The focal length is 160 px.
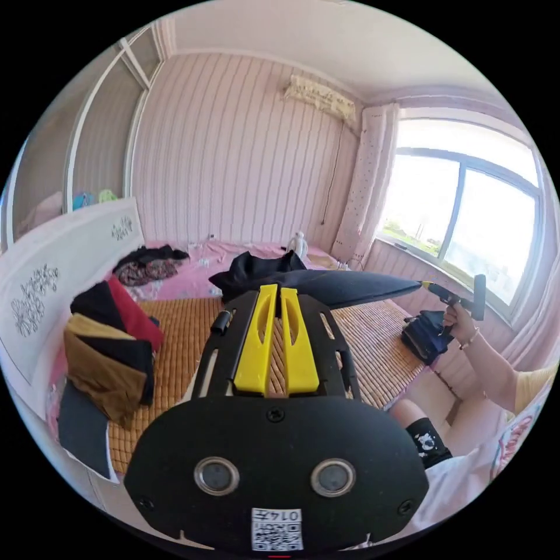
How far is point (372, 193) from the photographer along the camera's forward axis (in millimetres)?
1683

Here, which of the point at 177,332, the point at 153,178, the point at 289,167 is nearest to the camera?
the point at 177,332

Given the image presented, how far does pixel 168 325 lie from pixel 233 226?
1.489 m

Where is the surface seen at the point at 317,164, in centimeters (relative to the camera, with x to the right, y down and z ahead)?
(45.0, -151.7, 168.7)

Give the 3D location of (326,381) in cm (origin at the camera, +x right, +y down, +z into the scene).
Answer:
(1.9, 4.1, 6.1)

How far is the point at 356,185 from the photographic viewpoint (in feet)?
5.939

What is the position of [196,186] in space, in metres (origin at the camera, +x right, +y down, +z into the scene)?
(-0.908, -1.051, 1.418)

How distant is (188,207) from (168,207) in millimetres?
232

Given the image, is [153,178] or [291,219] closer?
[153,178]

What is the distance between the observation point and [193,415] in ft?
0.139

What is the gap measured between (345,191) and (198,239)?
6.732 feet

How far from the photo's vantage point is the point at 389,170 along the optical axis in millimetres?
1426

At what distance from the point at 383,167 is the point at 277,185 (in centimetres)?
133.1

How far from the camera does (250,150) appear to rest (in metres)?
1.383

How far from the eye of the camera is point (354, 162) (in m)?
1.741

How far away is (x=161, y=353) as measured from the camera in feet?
1.692

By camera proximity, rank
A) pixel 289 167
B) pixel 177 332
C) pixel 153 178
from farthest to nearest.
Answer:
pixel 289 167, pixel 153 178, pixel 177 332

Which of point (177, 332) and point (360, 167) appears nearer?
point (177, 332)

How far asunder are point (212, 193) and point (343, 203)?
1.739 meters

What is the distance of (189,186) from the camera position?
54.74 inches

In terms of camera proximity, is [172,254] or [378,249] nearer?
[172,254]

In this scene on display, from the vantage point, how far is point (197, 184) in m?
1.406

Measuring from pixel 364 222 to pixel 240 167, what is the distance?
1.652 metres
